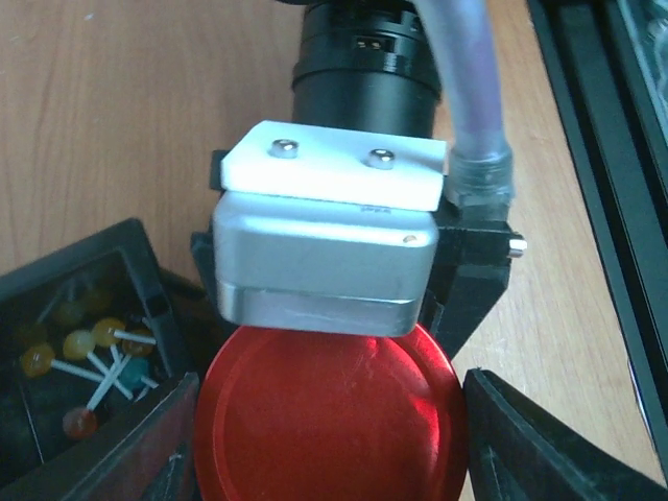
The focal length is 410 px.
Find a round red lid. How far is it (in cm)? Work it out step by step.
Pixel: (309, 414)
Edges: (196, 413), (464, 413)
Apparent size = 464 - 196 = 268 px
Real size ~ 6.0 cm
Depth = focal length * real size / apparent size = 410 * 6.0 / 268 = 9.2 cm
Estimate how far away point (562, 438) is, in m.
0.063
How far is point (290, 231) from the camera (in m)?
0.071
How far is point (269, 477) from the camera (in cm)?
9.0
